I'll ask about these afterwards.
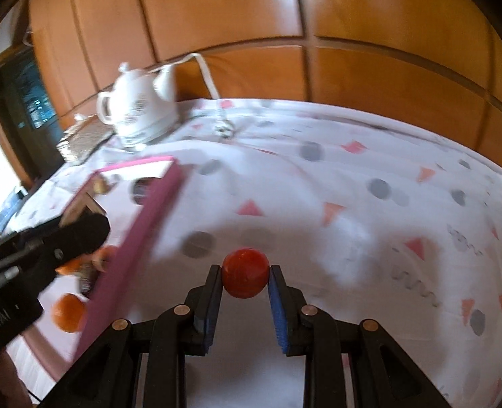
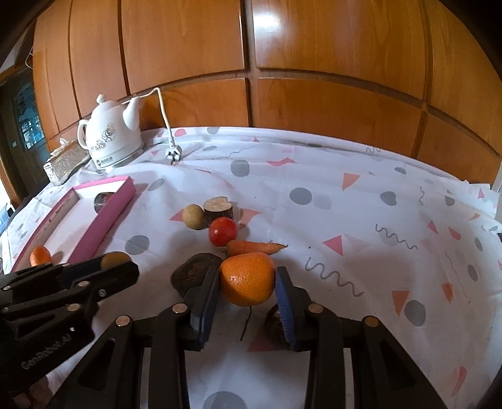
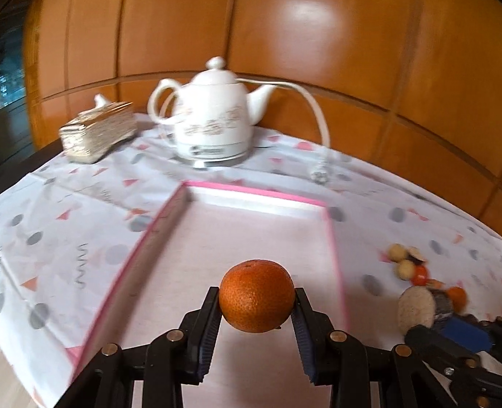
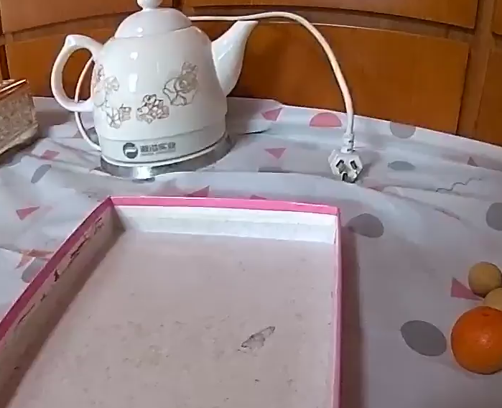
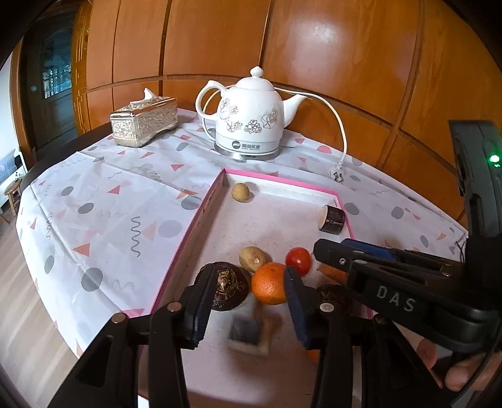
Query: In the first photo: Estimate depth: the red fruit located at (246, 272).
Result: 0.109 m
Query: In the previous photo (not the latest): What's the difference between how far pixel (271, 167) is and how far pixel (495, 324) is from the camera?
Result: 0.240 m
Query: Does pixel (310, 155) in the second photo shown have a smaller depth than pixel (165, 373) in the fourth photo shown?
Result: no
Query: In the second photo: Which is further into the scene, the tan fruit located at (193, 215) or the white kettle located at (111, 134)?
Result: the white kettle
